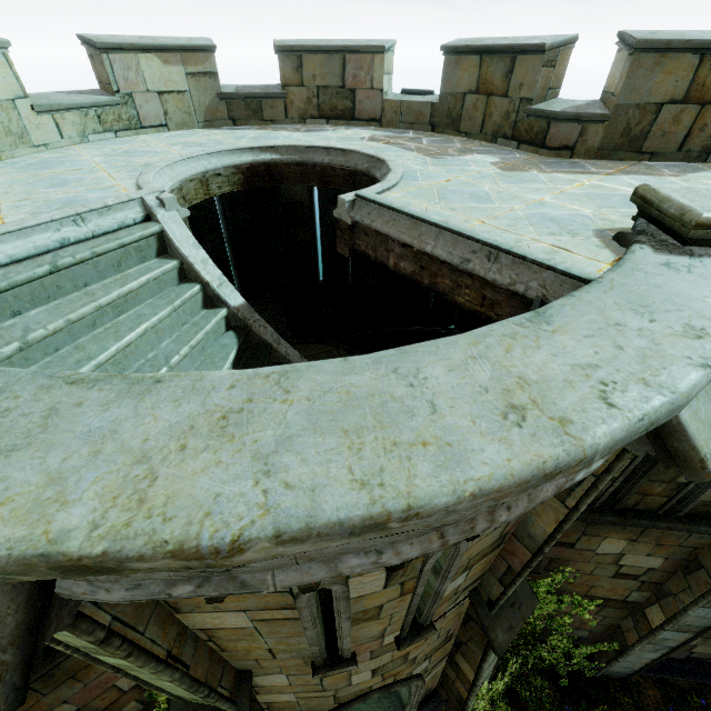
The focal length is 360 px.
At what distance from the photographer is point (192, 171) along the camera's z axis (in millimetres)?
5602

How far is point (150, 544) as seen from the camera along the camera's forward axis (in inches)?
43.2

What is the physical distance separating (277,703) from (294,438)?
6321 mm

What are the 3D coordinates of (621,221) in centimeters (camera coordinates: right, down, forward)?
(271, -136, 362)

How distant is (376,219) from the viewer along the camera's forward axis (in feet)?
12.6

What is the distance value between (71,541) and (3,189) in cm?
539

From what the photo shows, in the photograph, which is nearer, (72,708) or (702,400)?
(702,400)

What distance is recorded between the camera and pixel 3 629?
1.34 meters

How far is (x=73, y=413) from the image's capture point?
1.48 meters

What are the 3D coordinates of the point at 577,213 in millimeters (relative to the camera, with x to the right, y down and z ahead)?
(2362, -1510, 3789)

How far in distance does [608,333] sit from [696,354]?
0.39m

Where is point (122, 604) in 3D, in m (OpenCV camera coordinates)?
(-1.44, 1.54, 2.20)

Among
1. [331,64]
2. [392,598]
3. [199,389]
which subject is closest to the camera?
[199,389]

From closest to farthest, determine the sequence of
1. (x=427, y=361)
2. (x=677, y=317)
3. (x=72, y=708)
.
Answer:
(x=427, y=361) → (x=677, y=317) → (x=72, y=708)

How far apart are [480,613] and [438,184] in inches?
228

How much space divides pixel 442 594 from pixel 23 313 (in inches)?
188

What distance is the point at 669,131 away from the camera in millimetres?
5414

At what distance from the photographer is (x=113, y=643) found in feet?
6.97

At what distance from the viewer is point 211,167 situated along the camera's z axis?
5855 millimetres

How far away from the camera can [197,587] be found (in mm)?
1611

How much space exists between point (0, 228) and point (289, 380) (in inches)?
134

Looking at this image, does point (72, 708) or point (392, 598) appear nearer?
point (392, 598)

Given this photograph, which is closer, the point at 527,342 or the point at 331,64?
the point at 527,342
